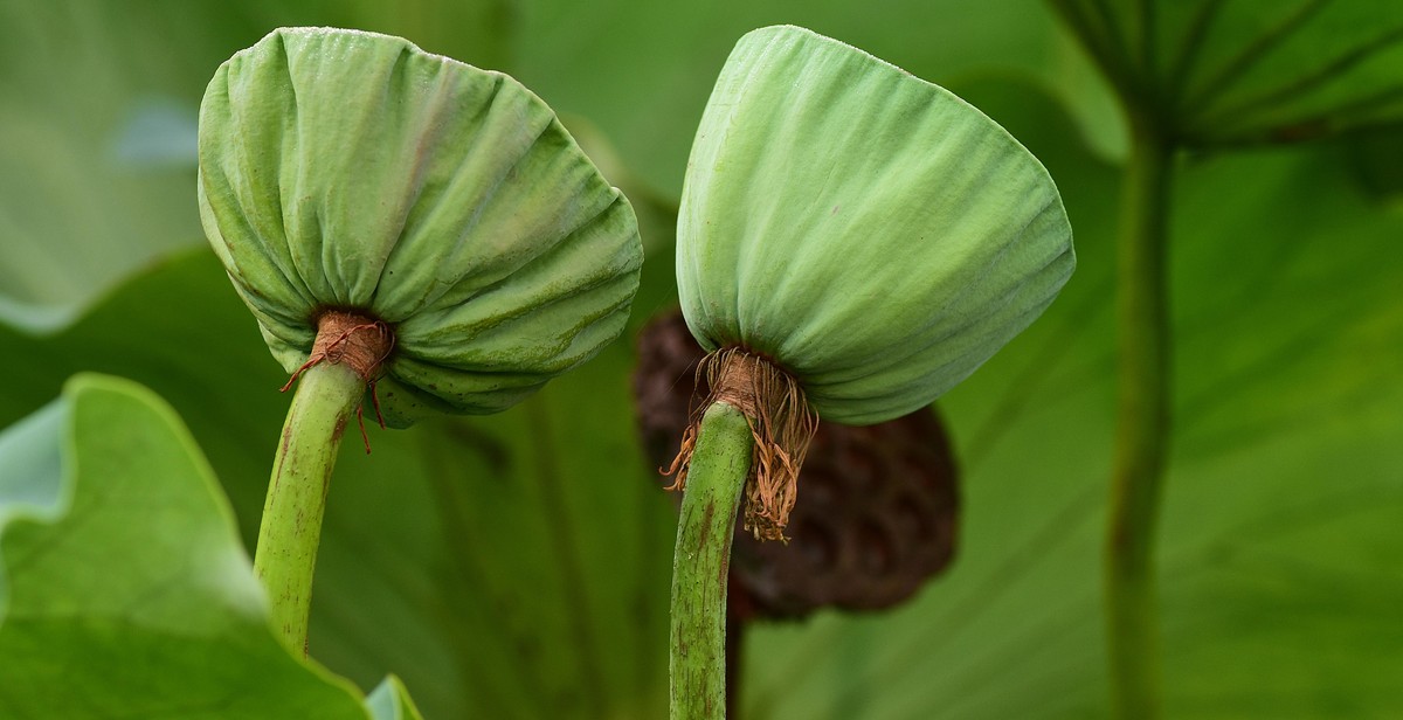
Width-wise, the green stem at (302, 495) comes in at 1.0 centimetres.
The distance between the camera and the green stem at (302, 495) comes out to 37.2 centimetres.
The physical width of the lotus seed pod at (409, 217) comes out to 8.7 centimetres.
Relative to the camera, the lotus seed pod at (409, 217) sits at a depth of 38.2 centimetres.
